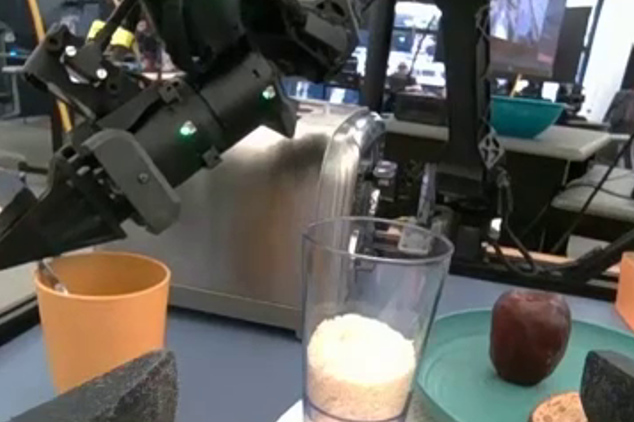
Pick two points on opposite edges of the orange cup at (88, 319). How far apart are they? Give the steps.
Real size ≈ 7.3 cm
Endpoints: (44, 328), (166, 304)
Apparent size = √((166 - 44)² + (328 - 304)²) = 124 px
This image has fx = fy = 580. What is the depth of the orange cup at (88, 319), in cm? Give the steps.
Depth = focal length × real size / apparent size = 580 × 7.3 / 124 = 34.1 cm
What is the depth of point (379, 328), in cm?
32.4
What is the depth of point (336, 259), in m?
0.311
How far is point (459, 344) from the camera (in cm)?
51.8
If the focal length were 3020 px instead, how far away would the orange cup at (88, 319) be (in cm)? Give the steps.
Depth = focal length × real size / apparent size = 3020 × 7.3 / 124 = 177.8 cm
